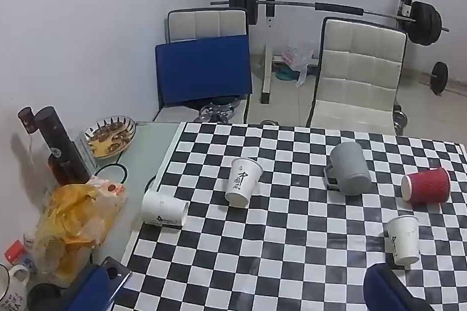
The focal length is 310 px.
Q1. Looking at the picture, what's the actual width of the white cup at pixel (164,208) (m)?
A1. About 0.092 m.

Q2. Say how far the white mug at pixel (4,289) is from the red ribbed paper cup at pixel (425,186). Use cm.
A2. About 92.9 cm.

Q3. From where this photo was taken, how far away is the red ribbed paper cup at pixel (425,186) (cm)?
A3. About 59.2 cm.

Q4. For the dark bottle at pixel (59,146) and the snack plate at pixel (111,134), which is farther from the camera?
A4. The snack plate.

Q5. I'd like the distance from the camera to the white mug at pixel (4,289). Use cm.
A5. About 46.1 cm.

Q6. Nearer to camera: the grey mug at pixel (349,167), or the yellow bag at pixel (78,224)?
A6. The yellow bag.

